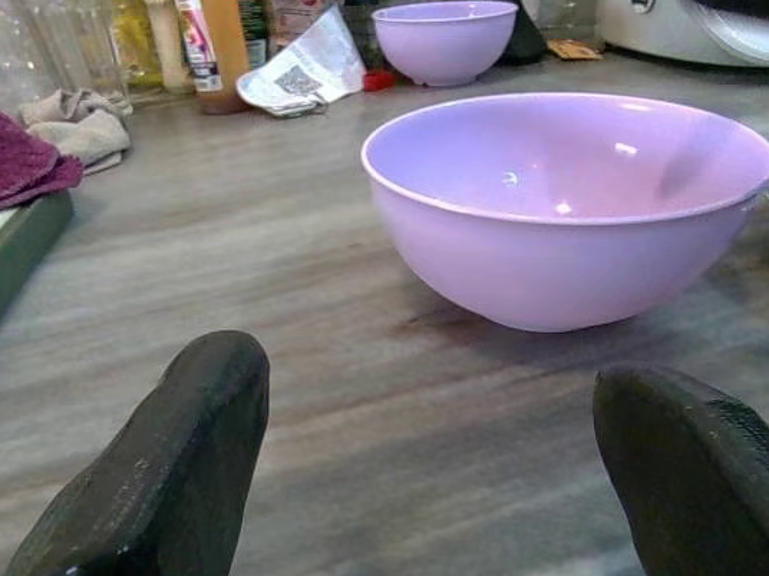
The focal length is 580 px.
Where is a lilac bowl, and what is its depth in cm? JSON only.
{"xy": [609, 207], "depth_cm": 25.5}
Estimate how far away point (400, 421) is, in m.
0.188
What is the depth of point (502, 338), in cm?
22.1
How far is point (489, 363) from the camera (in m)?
0.210
